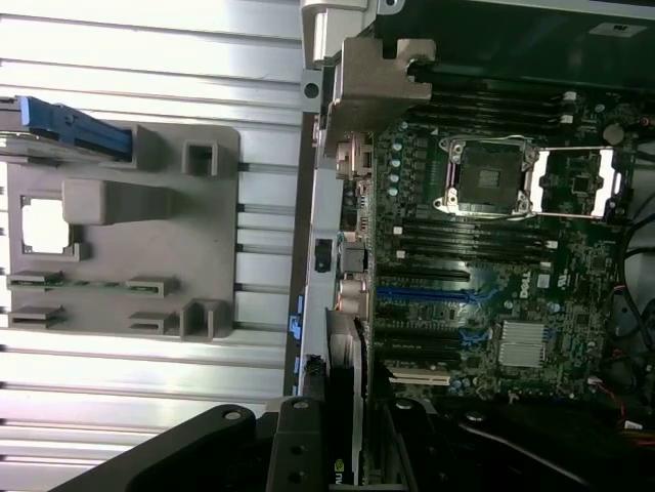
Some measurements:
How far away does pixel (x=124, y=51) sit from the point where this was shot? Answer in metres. 0.380 m.
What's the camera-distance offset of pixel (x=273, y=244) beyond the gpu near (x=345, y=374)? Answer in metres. 0.271 m.
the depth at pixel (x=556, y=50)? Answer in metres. 0.303 m.
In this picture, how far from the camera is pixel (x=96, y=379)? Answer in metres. 0.413 m.
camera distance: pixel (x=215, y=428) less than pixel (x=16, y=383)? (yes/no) Yes.
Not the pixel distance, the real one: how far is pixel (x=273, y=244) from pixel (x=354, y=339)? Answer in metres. 0.276 m.
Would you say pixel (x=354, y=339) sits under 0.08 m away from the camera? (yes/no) No.
